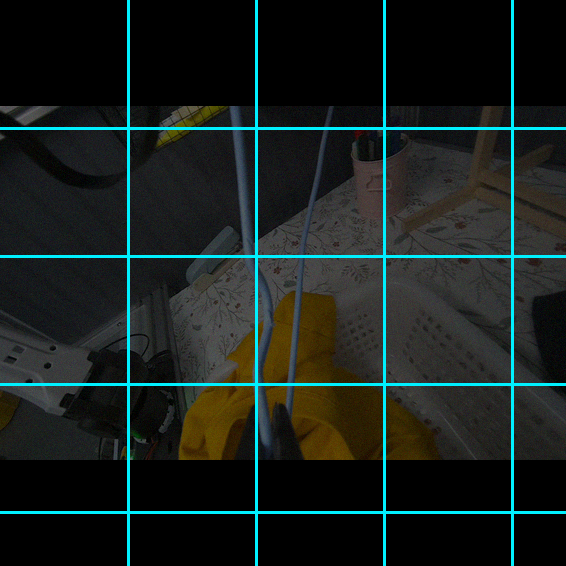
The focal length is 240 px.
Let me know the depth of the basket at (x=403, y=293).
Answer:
10.5 inches
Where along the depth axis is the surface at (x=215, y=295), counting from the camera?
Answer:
19.9 inches
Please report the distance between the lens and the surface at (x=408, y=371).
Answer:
11.8 inches
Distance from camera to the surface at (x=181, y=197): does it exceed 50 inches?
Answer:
No
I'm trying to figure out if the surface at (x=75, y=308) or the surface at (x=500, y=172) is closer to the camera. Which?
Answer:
The surface at (x=500, y=172)
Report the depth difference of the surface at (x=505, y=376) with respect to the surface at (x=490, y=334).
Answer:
-4.4 inches
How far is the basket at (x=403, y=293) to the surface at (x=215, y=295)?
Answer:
14.2 inches
